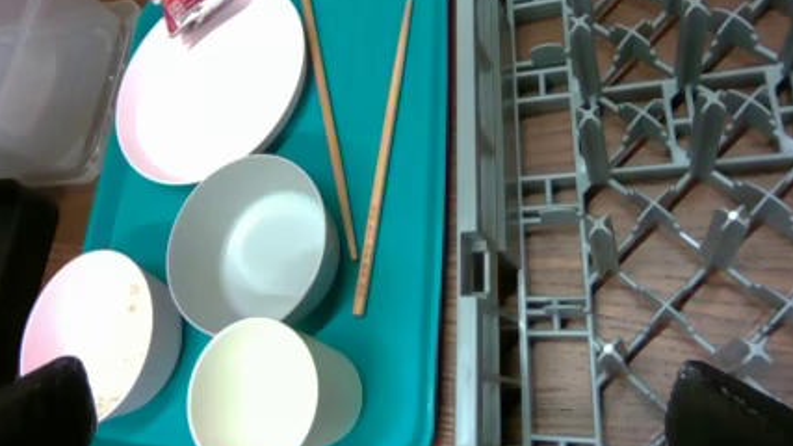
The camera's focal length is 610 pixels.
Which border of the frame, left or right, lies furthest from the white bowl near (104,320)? Right
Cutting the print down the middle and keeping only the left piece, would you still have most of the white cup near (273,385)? Yes
